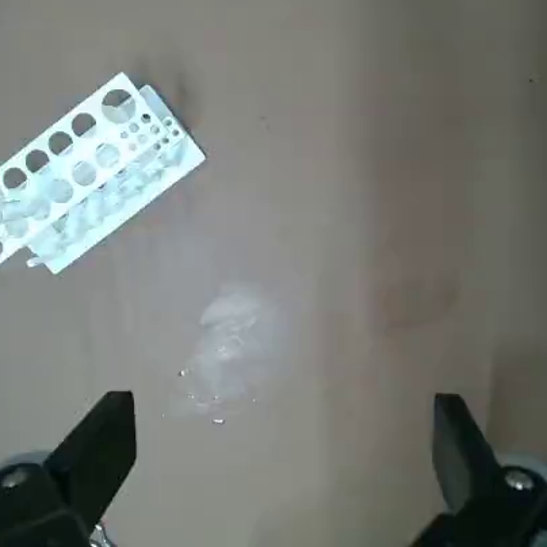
which way to nudge the arm for the tube rack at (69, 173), left or right
From what I can see, left.
How far ahead of your fingertips is the tube rack, counting only the way the gripper faces? (in inches) Roughly is fine.
Roughly 13 inches.
